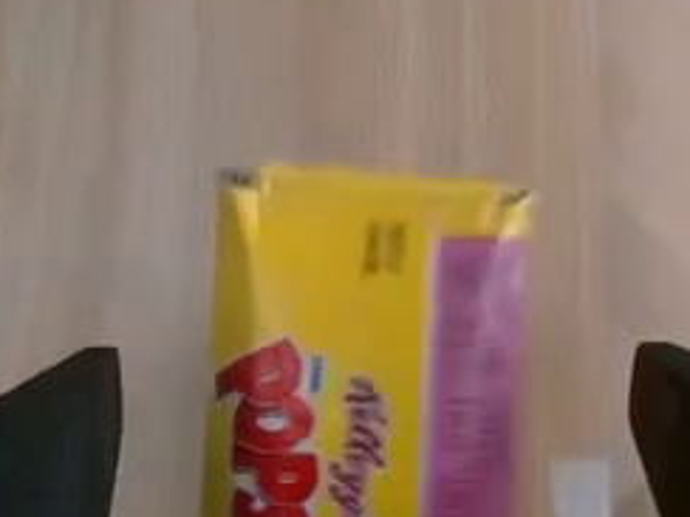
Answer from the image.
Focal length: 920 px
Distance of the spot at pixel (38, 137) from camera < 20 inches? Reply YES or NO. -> YES.
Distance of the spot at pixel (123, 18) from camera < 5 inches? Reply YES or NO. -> NO.
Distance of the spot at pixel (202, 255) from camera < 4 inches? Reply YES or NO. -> NO.
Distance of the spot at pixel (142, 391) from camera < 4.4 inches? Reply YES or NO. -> NO.
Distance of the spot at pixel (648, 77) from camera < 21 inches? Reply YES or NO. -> YES.
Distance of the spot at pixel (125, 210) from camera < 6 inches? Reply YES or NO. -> NO.
